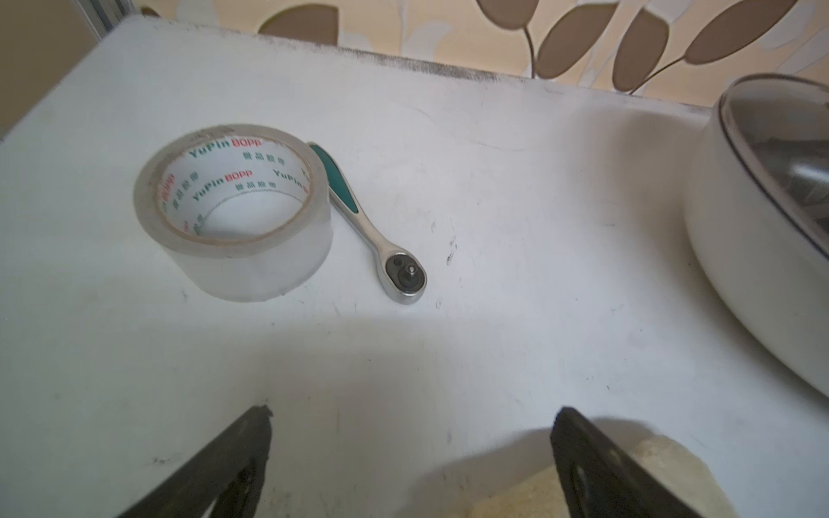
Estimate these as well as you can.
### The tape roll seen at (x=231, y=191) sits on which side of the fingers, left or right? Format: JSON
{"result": "left"}

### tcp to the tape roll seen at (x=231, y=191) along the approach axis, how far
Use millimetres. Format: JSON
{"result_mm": 141}

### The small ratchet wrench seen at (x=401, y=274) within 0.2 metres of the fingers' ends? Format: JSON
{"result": true}

